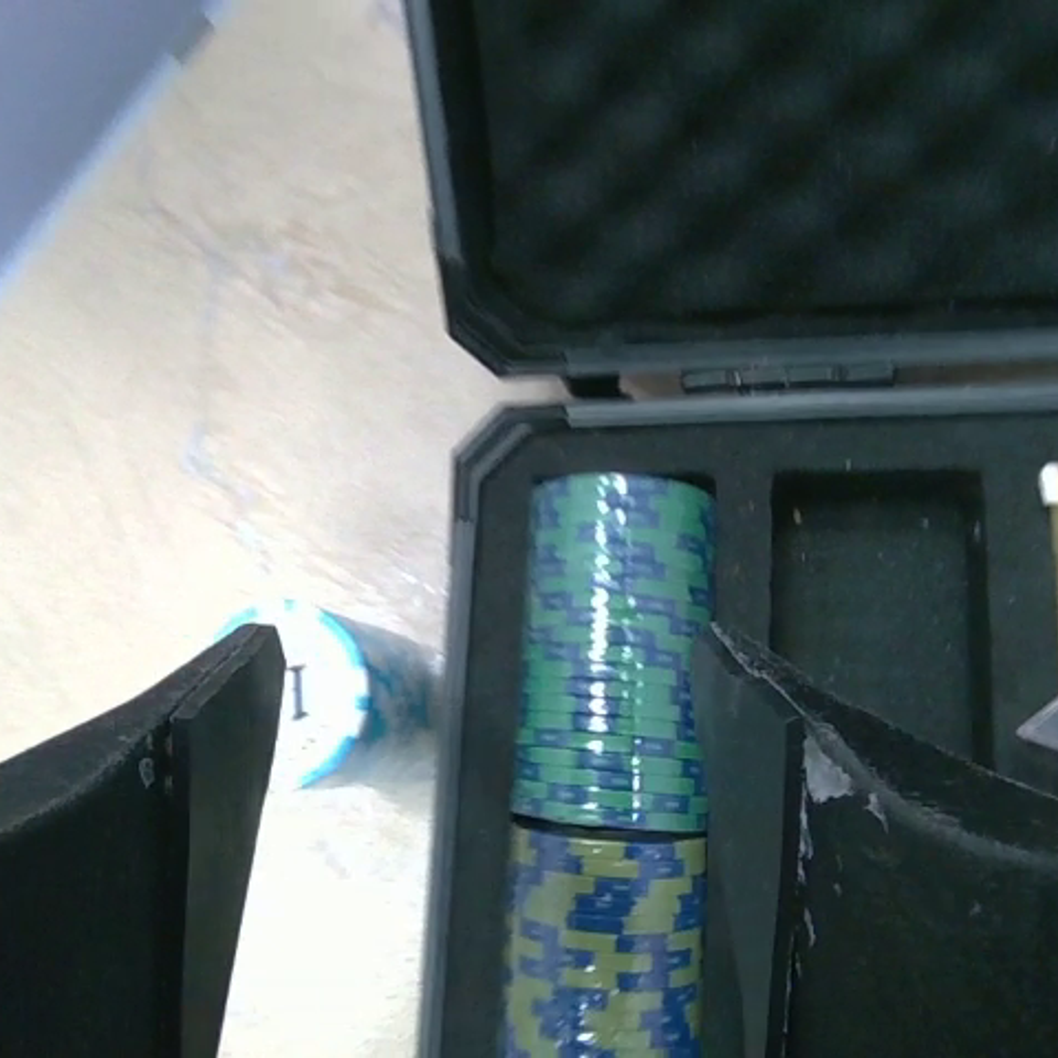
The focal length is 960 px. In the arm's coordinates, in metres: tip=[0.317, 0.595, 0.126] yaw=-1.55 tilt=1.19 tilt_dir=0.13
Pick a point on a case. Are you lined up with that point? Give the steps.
Case: at (995, 236)
Spot straight below the gripper: (547, 678)
Offset right in the picture: about 0.094 m
Offset up in the picture: about 0.087 m
Picture right, in the arm's axes = (cos(yaw), sin(yaw)) = (cos(-1.55), sin(-1.55)) = (0.021, -1.000)
Picture up, in the arm's axes = (-sin(yaw), cos(yaw)) = (1.000, 0.021)
Move = offset right * picture right + offset up * picture up = 0.094 * (0.021, -1.000) + 0.087 * (1.000, 0.021) = (0.089, -0.092) m
Target = tip + move = (0.317, 0.595) + (0.089, -0.092) = (0.406, 0.503) m
Length of the move = sqrt(0.089^2 + (-0.092)^2) = 0.128 m
Lined up (within 0.02 m)? 0.128 >= 0.02, so no
